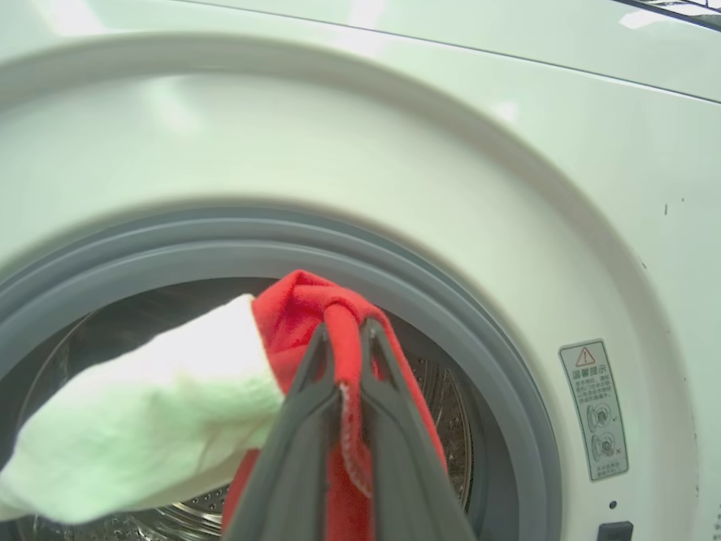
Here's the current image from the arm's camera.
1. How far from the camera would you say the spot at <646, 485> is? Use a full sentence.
The z-distance from the camera to the spot at <646, 485> is 8.2 inches.
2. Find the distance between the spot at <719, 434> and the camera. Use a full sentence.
Looking through the camera, the spot at <719, 434> is about 7.9 inches away.
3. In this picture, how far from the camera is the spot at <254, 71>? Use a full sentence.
The spot at <254, 71> lies at roughly 6.9 inches from the camera.
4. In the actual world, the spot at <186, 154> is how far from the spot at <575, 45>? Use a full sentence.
Going straight from the spot at <186, 154> to the spot at <575, 45> covers 7.3 inches.
